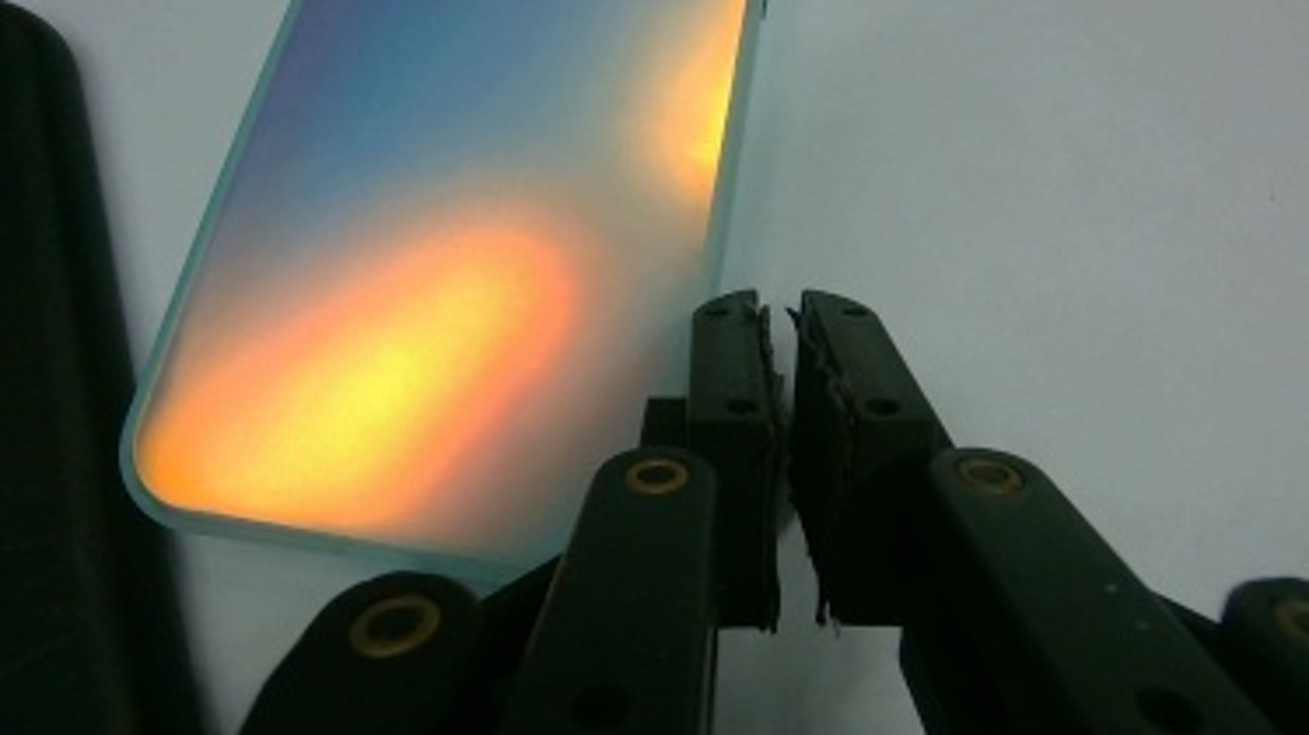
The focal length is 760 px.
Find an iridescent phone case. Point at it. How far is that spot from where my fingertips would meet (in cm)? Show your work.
Where the fingertips would meet: pixel (771, 383), depth: about 11.4 cm
Iridescent phone case: pixel (446, 278), depth: about 10.8 cm
Forward = object depth - fingertip depth = 10.8 - 11.4 = -0.6 cm
Right of the fingertips: about -4.7 cm
Down from the fingertips: about -1.5 cm
Distance = sqrt(forward^2 + right^2 + down^2) = sqrt((-0.6)^2 + (-4.7)^2 + (-1.5)^2) = 5.0 cm
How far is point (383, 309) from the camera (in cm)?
10.6
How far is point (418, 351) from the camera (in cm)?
10.5
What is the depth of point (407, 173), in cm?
11.3
